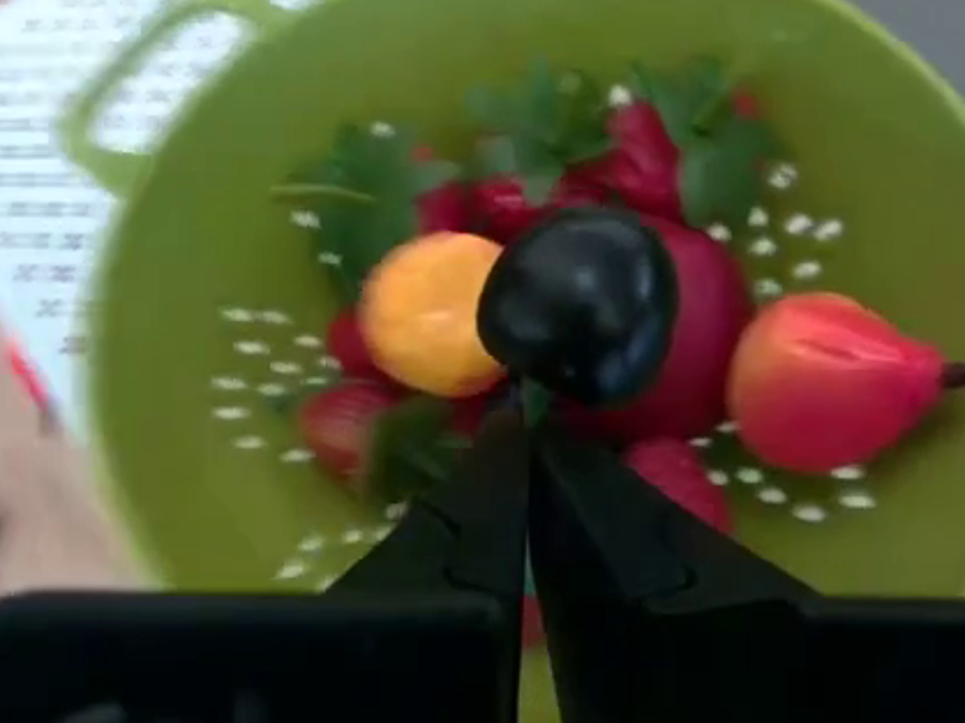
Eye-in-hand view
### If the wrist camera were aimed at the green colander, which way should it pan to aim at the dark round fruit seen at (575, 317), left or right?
left

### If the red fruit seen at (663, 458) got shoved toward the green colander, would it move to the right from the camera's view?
yes

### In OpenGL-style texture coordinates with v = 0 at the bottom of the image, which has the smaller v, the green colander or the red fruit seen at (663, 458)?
the red fruit

